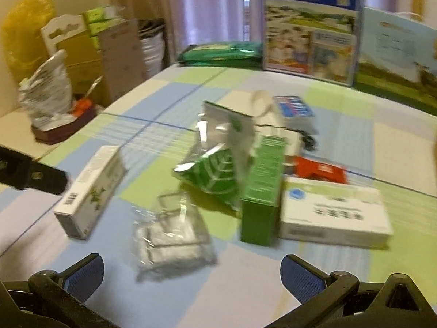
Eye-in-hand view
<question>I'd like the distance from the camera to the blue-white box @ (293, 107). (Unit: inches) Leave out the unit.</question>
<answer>15.9</answer>
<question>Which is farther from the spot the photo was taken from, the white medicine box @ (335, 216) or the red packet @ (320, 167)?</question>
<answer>red packet</answer>
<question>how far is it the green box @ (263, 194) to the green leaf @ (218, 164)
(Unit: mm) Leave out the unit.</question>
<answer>85</answer>
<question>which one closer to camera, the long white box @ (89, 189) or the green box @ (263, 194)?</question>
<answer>green box</answer>
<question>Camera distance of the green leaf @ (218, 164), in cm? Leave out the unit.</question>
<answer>30.2</answer>
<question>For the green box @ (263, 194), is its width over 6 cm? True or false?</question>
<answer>false</answer>
